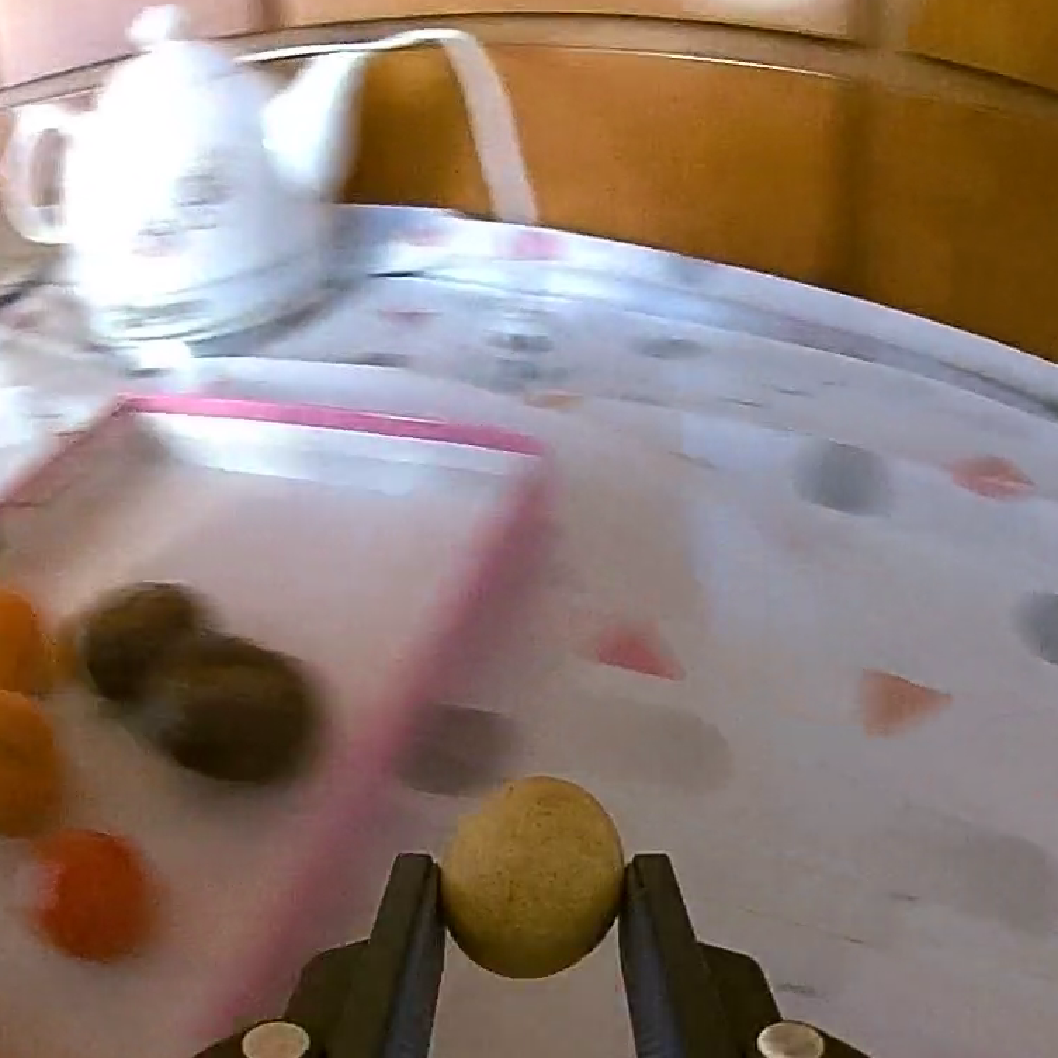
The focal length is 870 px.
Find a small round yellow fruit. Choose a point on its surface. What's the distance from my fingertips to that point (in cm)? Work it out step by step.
Where the fingertips would meet: pixel (536, 884), depth ≈ 12.9 cm
Small round yellow fruit: pixel (536, 861), depth ≈ 11.1 cm
Forward = object depth − fingertip depth = 11.1 − 12.9 = -1.8 cm
Right of the fingertips ≈ 0.0 cm
Down from the fingertips ≈ -0.8 cm
Straight-line distance = √(forward² + right² + down²) = √((-1.8)² + 0.0² + (-0.8)²) = 2.0 cm
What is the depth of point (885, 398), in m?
0.358
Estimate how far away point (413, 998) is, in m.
0.091
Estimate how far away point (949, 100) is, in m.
0.319
